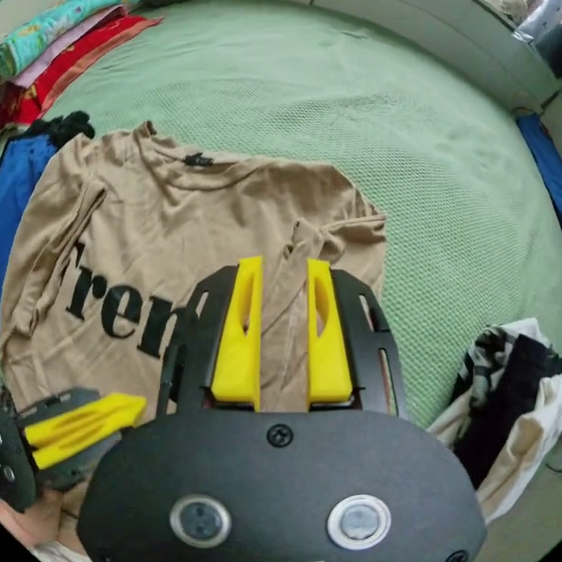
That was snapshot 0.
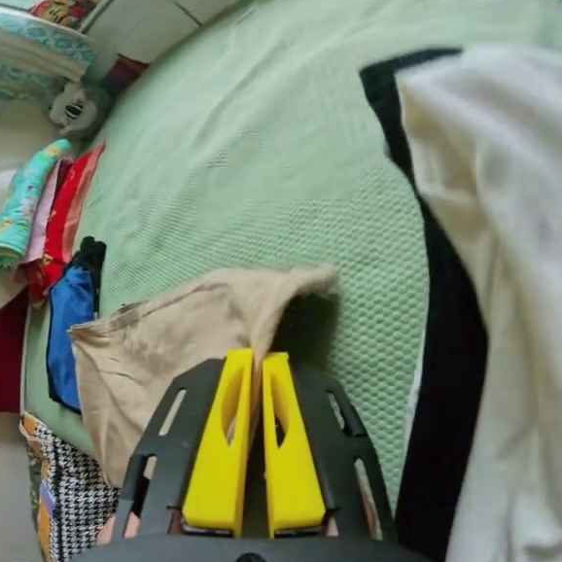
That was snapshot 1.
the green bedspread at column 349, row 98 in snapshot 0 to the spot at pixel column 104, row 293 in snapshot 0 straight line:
0.476 m
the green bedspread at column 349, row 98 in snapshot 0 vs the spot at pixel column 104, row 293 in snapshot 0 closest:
The spot at pixel column 104, row 293 in snapshot 0
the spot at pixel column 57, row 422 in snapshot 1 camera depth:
0.538 m
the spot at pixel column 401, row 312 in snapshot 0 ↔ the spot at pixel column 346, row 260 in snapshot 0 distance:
0.085 m
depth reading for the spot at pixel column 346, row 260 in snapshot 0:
0.225 m
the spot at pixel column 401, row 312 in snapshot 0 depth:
0.217 m
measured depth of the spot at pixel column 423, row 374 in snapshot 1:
0.120 m
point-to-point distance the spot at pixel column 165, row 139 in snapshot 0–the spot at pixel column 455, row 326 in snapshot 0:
0.439 m
